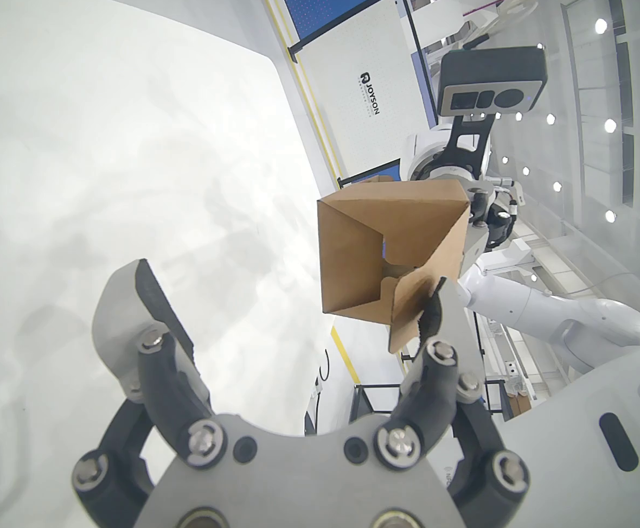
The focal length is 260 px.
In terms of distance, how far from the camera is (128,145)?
0.229 meters

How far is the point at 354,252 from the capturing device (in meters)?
0.164

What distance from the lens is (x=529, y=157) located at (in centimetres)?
525.3

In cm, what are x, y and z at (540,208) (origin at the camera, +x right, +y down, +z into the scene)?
(447.5, -113.4, 531.1)

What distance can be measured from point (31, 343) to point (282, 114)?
1.941 ft

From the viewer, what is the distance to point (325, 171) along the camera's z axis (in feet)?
9.388

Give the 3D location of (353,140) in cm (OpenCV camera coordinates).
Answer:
(36.6, -133.6, 282.4)

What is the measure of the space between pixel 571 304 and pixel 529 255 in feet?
19.389

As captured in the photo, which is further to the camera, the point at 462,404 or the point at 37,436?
the point at 37,436

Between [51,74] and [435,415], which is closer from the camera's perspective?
[435,415]

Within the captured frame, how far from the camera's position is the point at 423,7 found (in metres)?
3.951

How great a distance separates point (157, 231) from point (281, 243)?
0.242m

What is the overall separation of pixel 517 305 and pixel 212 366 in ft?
1.814

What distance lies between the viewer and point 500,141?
19.241 feet

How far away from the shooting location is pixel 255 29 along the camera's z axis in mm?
1980

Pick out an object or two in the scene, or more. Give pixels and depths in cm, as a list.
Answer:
- carton [363, 259]: 16.4 cm

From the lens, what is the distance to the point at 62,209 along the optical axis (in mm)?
170

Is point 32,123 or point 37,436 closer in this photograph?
point 37,436
